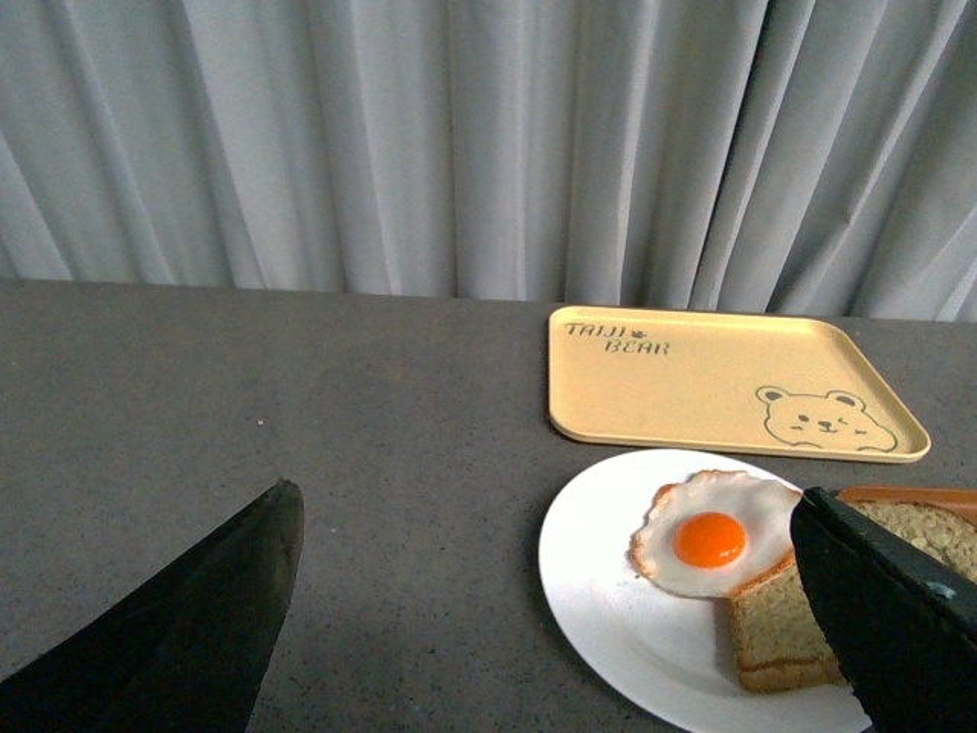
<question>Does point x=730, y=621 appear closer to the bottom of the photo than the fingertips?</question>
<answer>yes</answer>
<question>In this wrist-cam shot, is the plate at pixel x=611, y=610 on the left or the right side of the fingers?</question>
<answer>right</answer>
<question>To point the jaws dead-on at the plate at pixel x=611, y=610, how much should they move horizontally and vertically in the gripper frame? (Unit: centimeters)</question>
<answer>right 6.3 cm; down 22.4 cm</answer>
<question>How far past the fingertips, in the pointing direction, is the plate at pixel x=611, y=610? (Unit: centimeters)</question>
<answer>~15.9 cm</answer>
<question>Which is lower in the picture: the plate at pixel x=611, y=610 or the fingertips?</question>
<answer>the plate at pixel x=611, y=610</answer>
